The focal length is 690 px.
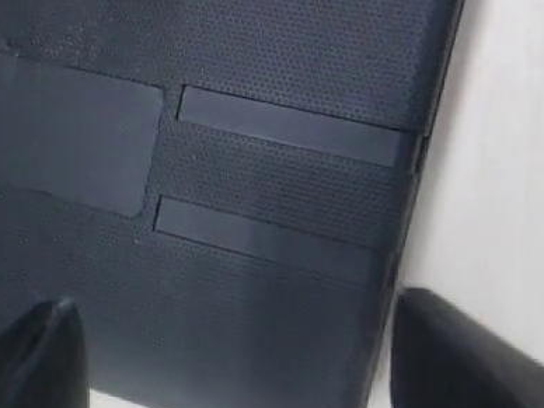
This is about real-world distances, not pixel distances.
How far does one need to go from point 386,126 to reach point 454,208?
0.069m

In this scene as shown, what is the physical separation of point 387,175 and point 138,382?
0.110 m

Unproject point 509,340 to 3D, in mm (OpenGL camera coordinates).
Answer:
(89, -51, -268)

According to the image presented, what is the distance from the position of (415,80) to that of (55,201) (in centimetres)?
13.1

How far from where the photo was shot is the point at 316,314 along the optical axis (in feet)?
0.741

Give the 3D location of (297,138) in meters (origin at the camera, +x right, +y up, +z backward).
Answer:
(0.008, 0.022, -0.226)

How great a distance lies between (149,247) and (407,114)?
0.097 meters

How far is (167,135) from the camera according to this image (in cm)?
23.6

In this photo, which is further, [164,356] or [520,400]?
[164,356]

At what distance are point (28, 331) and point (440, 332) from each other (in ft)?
0.195

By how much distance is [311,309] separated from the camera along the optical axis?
22.6 centimetres

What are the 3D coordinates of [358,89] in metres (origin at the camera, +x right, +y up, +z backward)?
(0.027, 0.037, -0.222)

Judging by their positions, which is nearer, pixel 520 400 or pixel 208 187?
pixel 520 400

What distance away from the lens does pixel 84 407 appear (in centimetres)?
12.1

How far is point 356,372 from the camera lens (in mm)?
227

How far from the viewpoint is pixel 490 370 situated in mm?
88

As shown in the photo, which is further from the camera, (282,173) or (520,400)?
(282,173)

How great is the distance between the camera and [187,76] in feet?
0.770

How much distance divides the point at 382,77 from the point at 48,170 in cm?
12.1

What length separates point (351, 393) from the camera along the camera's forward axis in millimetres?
227

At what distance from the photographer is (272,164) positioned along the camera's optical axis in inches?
8.97
